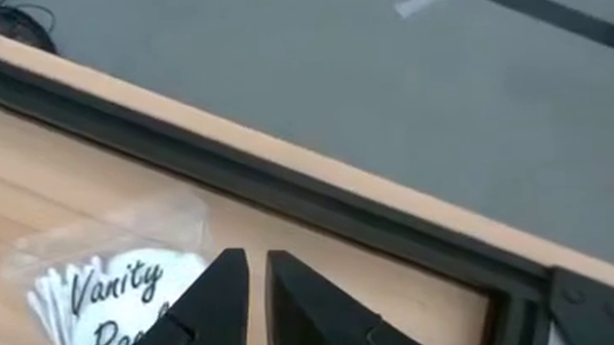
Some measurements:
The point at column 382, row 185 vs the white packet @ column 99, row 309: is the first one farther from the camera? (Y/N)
Y.
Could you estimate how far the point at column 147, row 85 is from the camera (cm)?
Roughly 120.3 centimetres.
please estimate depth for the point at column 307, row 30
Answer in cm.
Roughly 133.9 centimetres.
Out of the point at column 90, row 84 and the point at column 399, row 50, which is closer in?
The point at column 90, row 84.
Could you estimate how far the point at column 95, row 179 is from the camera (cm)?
Roughly 26.5 centimetres.
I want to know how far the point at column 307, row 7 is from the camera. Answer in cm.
Roughly 136.2 centimetres.
